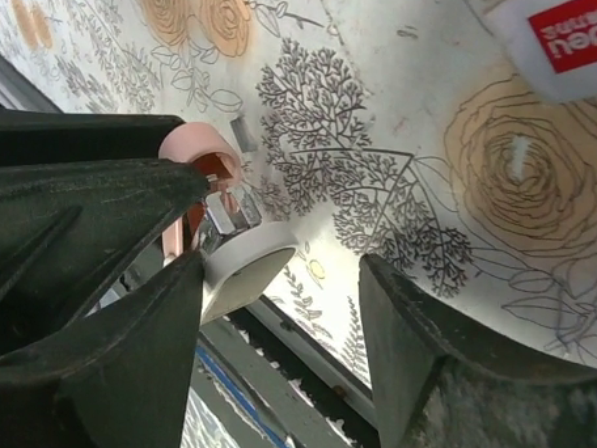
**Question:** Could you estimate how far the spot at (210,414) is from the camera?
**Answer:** Its depth is about 14.3in.

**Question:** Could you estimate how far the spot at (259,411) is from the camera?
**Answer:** Its depth is about 11.3in.

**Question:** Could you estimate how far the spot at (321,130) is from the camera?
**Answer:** Its depth is about 5.8in.

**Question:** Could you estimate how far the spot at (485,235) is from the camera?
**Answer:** Its depth is about 4.7in.

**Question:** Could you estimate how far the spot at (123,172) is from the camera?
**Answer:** Its depth is about 5.5in.

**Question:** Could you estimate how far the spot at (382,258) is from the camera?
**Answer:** Its depth is about 5.4in.

